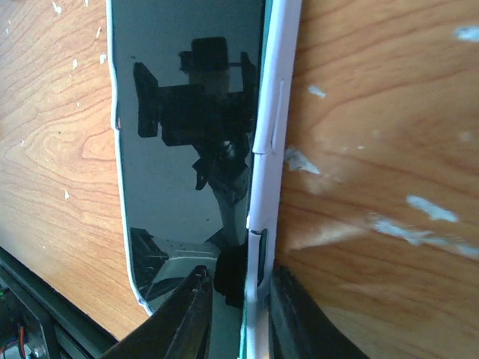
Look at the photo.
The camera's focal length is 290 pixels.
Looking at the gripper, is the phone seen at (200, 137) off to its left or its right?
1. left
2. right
1.
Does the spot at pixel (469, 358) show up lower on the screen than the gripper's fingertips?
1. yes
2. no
1.
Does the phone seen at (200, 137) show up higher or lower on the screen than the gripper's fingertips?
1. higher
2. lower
1.
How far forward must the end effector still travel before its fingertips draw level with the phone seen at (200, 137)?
17 millimetres
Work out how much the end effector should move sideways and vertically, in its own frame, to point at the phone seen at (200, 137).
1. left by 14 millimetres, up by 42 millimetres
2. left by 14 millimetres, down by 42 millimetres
1.
